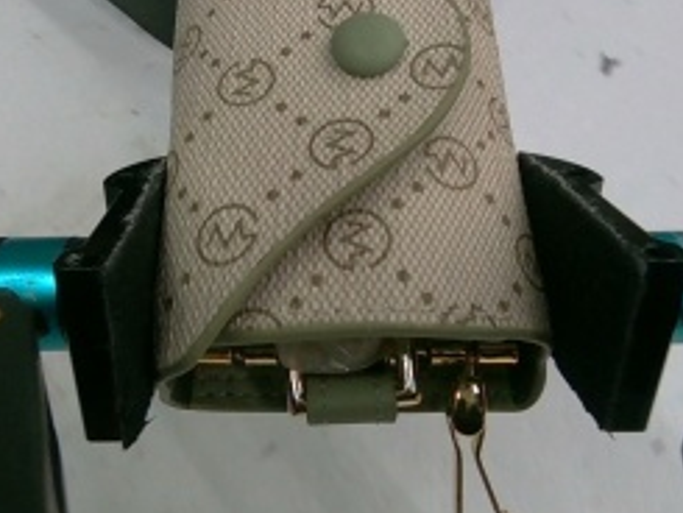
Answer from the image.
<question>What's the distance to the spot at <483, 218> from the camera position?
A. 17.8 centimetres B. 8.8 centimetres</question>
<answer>B. 8.8 centimetres</answer>
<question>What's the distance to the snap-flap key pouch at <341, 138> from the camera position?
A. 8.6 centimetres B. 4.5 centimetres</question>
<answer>A. 8.6 centimetres</answer>
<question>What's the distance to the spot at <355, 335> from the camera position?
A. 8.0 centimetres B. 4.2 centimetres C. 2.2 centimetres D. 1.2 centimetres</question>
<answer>A. 8.0 centimetres</answer>
